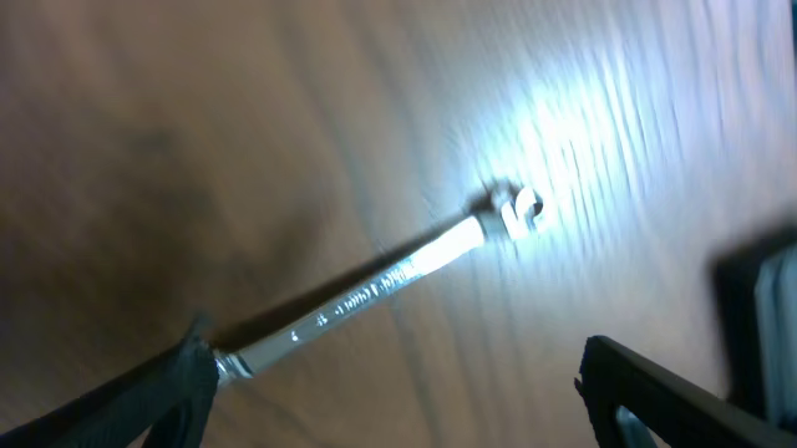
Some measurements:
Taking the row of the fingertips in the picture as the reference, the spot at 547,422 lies below it.
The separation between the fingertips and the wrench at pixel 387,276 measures 0.07 meters.
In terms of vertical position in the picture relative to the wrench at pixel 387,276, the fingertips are further down.
